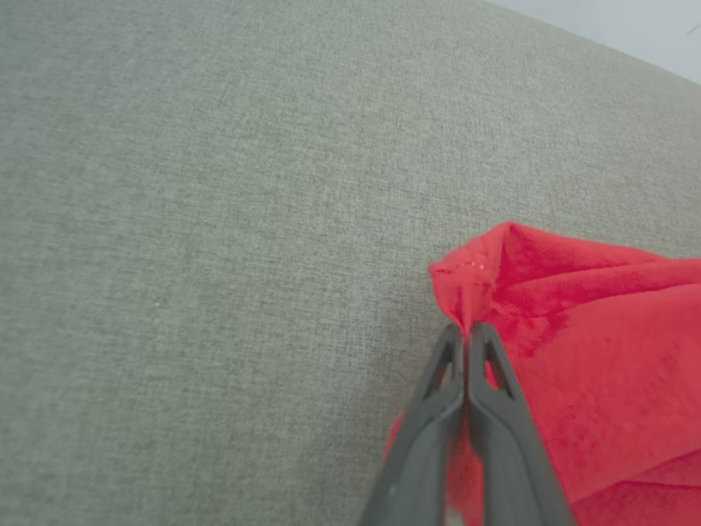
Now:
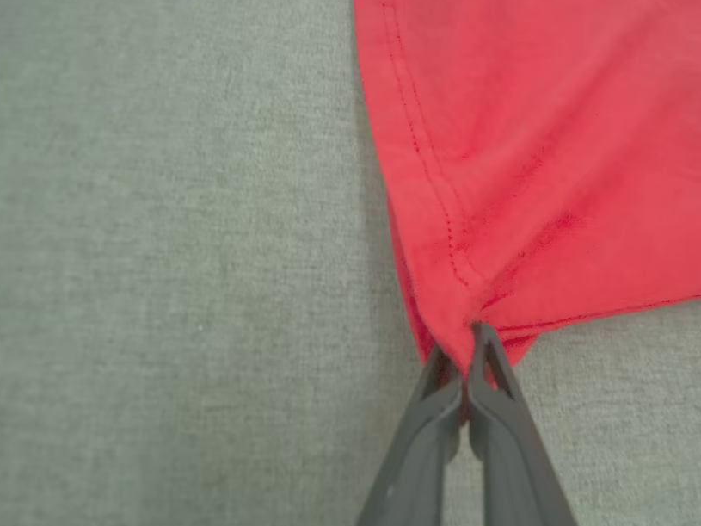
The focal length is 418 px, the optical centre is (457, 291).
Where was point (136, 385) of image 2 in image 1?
[88, 348]
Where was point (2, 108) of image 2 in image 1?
[15, 95]
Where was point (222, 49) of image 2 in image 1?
[223, 65]
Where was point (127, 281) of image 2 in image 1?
[98, 256]
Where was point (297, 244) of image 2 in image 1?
[260, 240]
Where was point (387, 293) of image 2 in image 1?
[337, 293]
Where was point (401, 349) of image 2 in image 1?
[342, 344]
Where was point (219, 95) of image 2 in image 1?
[213, 105]
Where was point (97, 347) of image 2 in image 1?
[60, 311]
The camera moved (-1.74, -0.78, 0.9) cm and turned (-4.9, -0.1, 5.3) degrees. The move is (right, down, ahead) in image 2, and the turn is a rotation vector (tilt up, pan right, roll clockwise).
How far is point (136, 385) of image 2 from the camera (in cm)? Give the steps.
In image 1: (88, 348)
Lens distortion: too large to triangulate
Depth: about 9.8 cm
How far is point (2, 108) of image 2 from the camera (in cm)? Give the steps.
In image 1: (15, 95)
Lens distortion: too large to triangulate
Depth: about 12.0 cm
